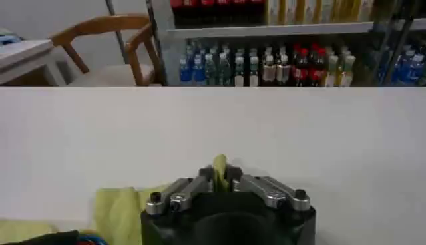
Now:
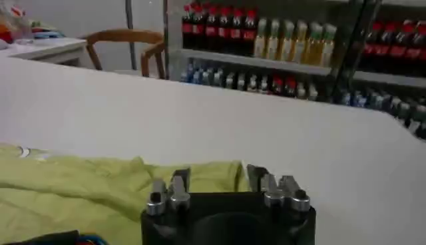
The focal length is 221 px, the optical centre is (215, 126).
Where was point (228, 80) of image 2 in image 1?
[238, 59]
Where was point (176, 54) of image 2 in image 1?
[168, 38]
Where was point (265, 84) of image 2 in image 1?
[285, 57]
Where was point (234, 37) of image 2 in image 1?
[238, 2]
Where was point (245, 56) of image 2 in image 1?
[255, 25]
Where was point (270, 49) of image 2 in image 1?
[288, 10]
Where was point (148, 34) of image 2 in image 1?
[133, 18]
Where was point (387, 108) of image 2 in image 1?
out of view
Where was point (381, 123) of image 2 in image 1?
out of view
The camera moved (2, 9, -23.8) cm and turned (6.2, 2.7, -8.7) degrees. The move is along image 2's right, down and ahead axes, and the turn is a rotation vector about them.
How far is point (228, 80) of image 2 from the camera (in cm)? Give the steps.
In image 1: (238, 59)
Lens distortion: small
Without the rotation = (238, 59) rotated by (-6.2, -2.7, 8.7) degrees = (235, 88)
Shift in y = 88 − 80 = 8 px, too small to triangulate
Depth ≈ 137.1 cm
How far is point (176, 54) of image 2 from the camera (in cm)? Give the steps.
In image 1: (168, 38)
Lens distortion: small
Without the rotation = (168, 38) rotated by (-6.2, -2.7, 8.7) degrees = (171, 57)
Shift in x = 171 − 176 = -5 px, too small to triangulate
Depth ≈ 132.8 cm
